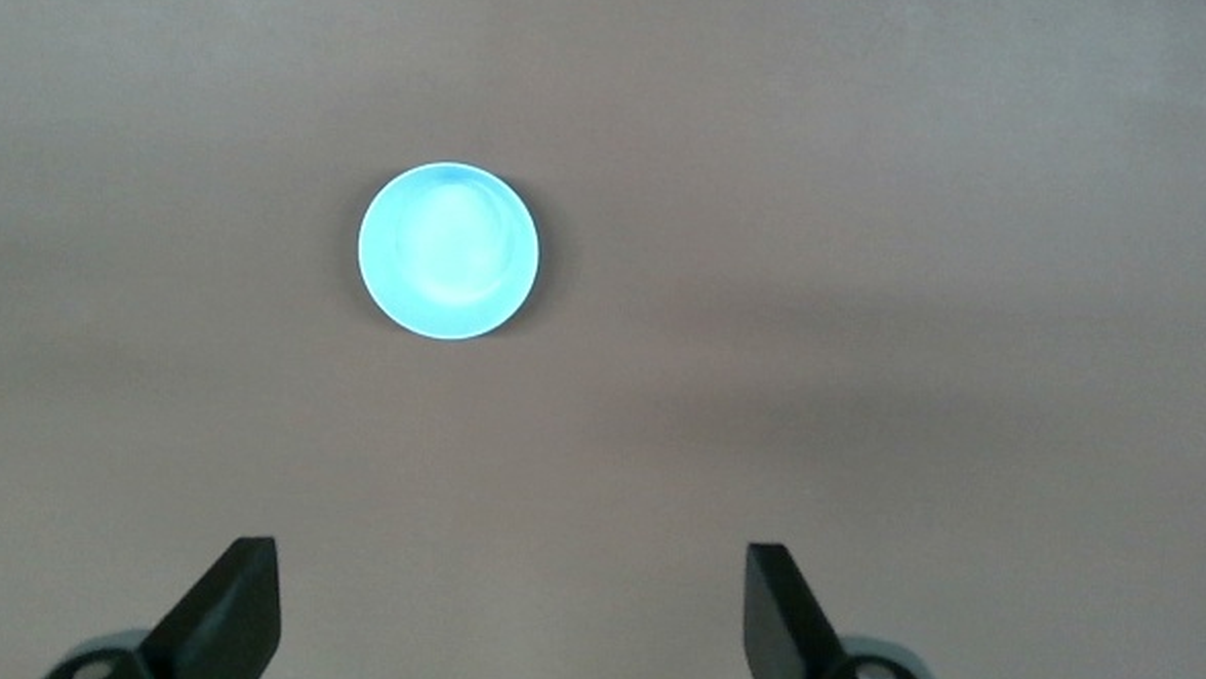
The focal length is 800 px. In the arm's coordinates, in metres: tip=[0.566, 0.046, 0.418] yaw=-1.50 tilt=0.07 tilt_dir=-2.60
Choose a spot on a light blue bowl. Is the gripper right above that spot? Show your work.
Light blue bowl: pixel (450, 238)
Spot straight below the gripper: (532, 258)
Error right in the image ≈ -0.059 m
Error up in the image ≈ 0.011 m
Image right, in the arm's axes = (cos(yaw), sin(yaw)) = (cos(-1.50), sin(-1.50)) = (0.071, -0.997)
Image up, in the arm's axes = (-sin(yaw), cos(yaw)) = (0.997, 0.071)
Move = error right × image right + error up × image up = -0.059 × (0.071, -0.997) + 0.011 × (0.997, 0.071) = (0.007, 0.060) m
New position = tip + move = (0.566, 0.046) + (0.007, 0.060) = (0.573, 0.106) m
Distance to move = √(0.007² + 0.060²) = 0.060 m
Lined up (within 0.02 m)? 0.060 ≥ 0.02, so no
